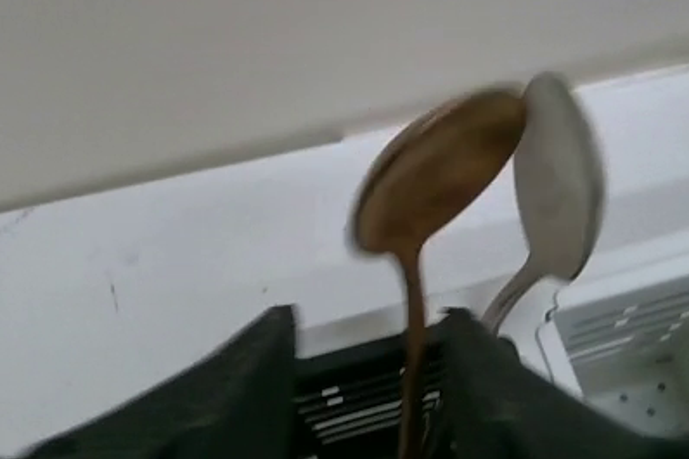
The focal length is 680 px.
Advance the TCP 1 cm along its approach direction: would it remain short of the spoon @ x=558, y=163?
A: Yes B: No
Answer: A: Yes
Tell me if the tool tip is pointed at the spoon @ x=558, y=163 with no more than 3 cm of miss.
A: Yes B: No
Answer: B: No
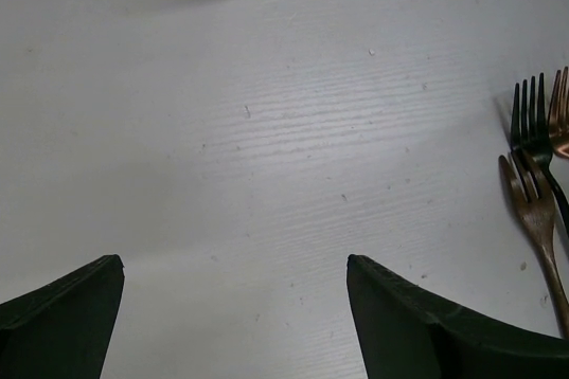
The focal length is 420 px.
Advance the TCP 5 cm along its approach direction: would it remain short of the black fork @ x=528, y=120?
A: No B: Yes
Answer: B: Yes
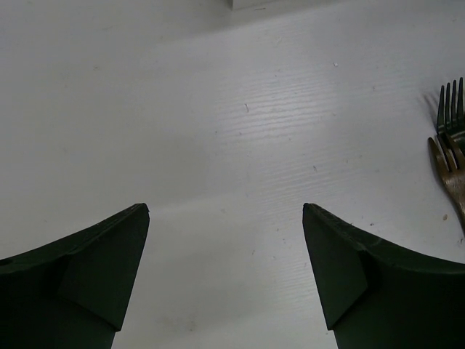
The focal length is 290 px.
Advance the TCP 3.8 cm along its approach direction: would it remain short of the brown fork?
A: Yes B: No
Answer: A: Yes
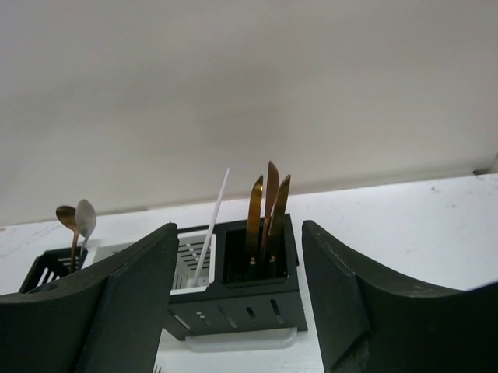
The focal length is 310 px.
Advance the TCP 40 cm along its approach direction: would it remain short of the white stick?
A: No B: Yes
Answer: A: No
